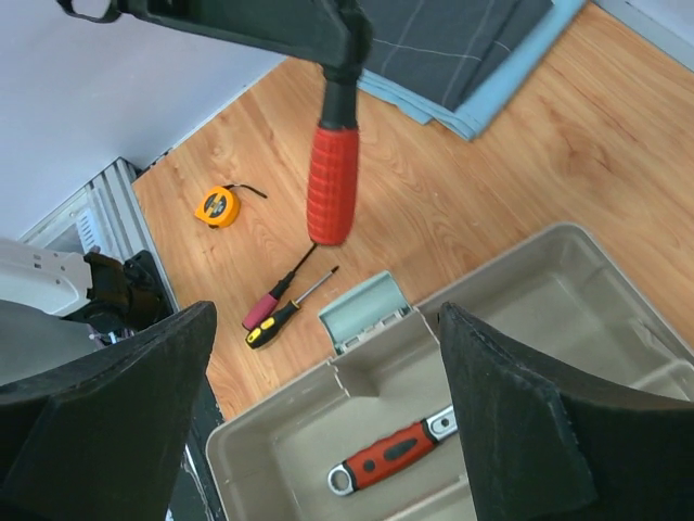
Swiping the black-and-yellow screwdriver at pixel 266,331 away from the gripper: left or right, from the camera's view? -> Left
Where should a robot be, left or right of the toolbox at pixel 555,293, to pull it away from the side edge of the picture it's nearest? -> Left
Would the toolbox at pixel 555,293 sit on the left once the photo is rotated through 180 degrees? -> Yes
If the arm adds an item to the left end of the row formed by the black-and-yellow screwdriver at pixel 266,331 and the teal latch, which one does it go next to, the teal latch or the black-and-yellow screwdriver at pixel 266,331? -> The black-and-yellow screwdriver
